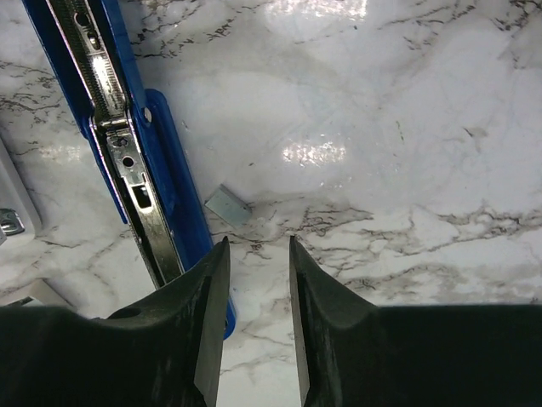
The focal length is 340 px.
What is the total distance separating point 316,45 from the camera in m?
0.143

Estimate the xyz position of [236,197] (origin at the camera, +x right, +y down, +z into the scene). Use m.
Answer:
(-0.017, -0.003, 0.172)

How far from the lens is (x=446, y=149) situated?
0.173m

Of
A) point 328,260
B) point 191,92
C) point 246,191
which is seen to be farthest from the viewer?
point 328,260

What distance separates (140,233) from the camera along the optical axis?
144mm

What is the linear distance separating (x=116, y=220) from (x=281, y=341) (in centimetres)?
13.3

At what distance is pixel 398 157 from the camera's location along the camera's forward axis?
172 mm

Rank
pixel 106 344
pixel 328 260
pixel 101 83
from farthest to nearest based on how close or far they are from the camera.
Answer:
pixel 328 260
pixel 101 83
pixel 106 344

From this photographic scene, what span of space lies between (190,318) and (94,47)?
0.095m

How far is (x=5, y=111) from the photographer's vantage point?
0.465 ft

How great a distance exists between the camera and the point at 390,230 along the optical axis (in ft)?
0.633

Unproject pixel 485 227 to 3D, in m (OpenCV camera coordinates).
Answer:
(0.130, 0.015, 0.200)

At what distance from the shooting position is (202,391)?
0.090 m

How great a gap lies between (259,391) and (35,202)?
198mm

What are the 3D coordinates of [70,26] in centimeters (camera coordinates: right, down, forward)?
(-6.5, -5.7, 10.8)

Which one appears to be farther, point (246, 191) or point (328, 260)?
point (328, 260)

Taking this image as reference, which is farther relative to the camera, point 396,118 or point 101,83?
point 396,118

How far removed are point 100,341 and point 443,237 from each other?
7.90 inches

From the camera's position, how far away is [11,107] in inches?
5.56

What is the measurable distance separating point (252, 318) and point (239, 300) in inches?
0.70

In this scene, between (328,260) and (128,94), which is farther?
(328,260)

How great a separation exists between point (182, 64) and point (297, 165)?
0.070 metres

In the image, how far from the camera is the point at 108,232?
0.570 feet
